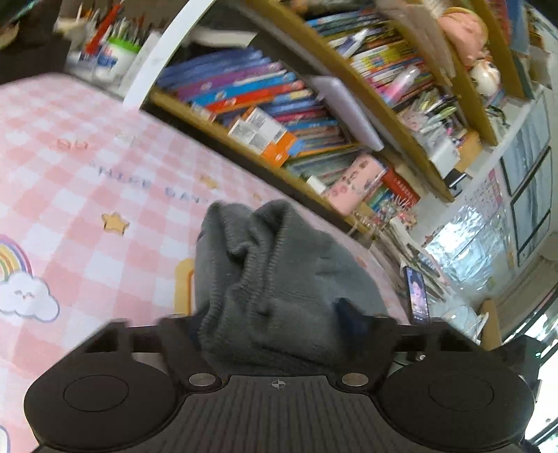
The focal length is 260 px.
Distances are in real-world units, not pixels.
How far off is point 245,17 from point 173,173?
17.68 inches

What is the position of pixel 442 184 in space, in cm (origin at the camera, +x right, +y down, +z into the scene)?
(51.7, -17.8, 69.8)

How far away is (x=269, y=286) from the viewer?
0.105 meters

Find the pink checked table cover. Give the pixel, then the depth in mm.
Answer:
(87, 195), 176 mm

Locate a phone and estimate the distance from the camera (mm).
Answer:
(419, 296), 546 mm

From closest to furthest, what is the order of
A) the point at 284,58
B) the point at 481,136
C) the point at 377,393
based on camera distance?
the point at 377,393 < the point at 284,58 < the point at 481,136

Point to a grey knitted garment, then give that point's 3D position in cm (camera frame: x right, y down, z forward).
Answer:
(272, 279), at (-0.3, 1.6, 10.7)

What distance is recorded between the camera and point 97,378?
0.165 ft

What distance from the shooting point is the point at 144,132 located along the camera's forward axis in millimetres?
343

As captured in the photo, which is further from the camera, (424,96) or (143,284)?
(424,96)

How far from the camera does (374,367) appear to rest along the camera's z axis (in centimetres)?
6.4

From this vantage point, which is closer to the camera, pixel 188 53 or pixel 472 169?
pixel 188 53

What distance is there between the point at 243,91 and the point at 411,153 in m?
0.508

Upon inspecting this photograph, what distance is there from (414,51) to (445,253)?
4.370ft

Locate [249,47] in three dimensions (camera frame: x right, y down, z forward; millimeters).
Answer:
(-66, -417, 446)

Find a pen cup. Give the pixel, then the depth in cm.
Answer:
(115,56), 34.8 cm

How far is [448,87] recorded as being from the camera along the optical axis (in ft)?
1.749

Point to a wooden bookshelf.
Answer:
(335, 59)

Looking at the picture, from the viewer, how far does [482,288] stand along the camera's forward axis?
2052 millimetres

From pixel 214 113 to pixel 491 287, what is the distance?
3.079 meters

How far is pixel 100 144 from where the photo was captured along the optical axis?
239mm

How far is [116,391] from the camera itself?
4.8 cm
